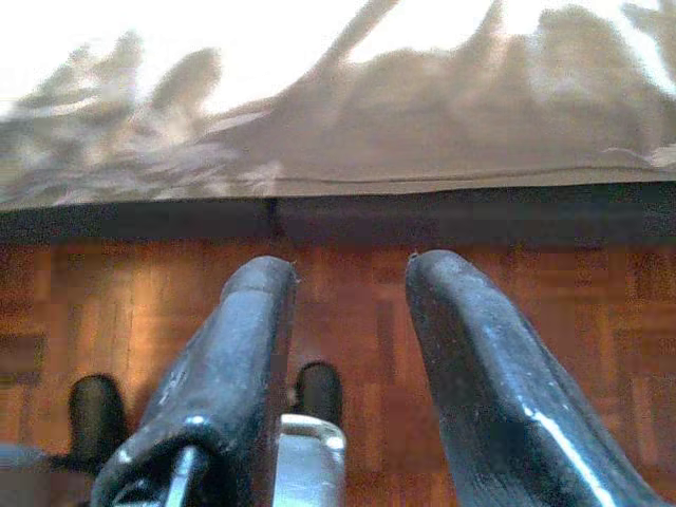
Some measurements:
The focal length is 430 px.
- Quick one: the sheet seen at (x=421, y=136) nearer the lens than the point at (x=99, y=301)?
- yes
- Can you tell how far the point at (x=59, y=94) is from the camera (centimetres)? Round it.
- 30 cm
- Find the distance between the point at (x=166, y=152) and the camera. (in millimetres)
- 355 mm
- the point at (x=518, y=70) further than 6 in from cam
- yes
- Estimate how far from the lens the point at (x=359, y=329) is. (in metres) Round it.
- 0.69 m
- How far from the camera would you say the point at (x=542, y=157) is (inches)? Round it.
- 15 in
